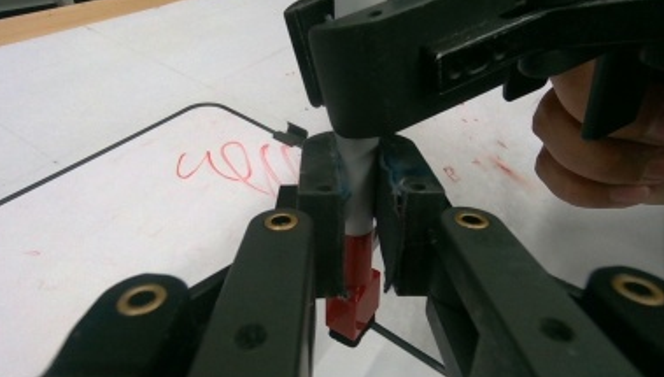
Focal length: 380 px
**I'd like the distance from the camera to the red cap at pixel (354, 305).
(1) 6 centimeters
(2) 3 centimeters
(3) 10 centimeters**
(3)

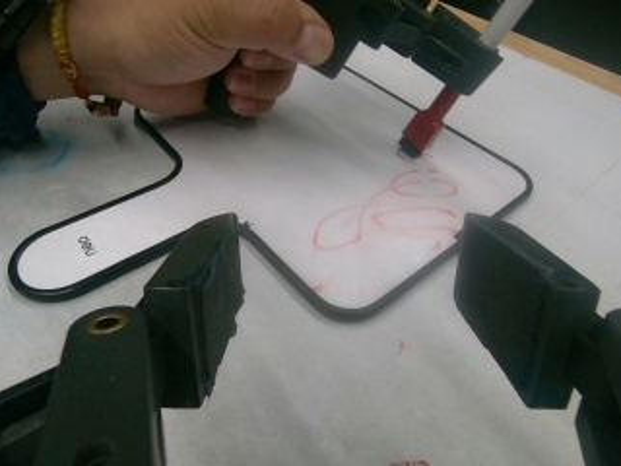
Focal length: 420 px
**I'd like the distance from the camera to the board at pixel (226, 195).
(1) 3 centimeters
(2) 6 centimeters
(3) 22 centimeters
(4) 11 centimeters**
(3)

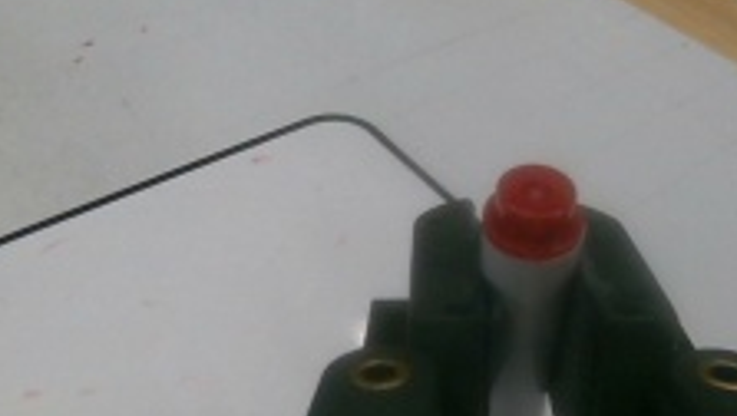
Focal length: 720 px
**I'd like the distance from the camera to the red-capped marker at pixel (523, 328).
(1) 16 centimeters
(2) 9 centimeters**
(2)

